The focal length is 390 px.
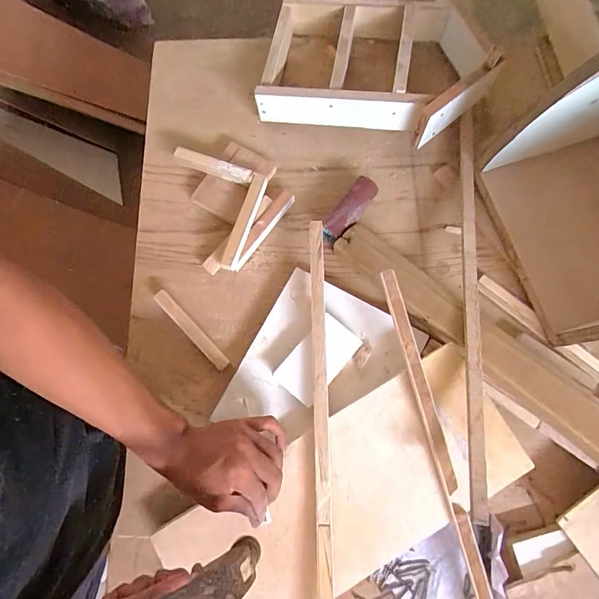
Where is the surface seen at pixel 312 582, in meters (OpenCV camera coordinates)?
(0.016, 0.335, 0.460)

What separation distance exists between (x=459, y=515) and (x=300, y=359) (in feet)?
0.866

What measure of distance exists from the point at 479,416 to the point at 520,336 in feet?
0.552

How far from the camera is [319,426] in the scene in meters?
0.480

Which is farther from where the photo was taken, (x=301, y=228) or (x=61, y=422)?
(x=301, y=228)

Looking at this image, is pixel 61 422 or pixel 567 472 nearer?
pixel 61 422

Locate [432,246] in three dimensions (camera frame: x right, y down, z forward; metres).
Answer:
(0.207, -0.083, 0.606)

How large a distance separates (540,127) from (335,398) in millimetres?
456

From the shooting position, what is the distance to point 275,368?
51.9 cm

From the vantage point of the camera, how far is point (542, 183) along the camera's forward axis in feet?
2.506

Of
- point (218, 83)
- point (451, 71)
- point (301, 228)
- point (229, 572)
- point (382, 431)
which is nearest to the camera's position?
point (229, 572)

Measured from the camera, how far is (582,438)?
1.529 feet

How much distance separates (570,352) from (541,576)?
0.928 feet

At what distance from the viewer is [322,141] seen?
636 mm

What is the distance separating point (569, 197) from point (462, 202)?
338 millimetres

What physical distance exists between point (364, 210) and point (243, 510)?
43.0 centimetres

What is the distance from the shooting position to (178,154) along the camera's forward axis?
0.570 meters

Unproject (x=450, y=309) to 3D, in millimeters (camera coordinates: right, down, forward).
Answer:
(204, 14, 525)

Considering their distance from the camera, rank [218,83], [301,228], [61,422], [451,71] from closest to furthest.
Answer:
[61,422] → [301,228] → [218,83] → [451,71]

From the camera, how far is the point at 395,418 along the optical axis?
48.4 cm

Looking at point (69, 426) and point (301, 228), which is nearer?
point (69, 426)

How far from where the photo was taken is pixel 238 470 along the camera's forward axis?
0.408m

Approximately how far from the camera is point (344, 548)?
461mm
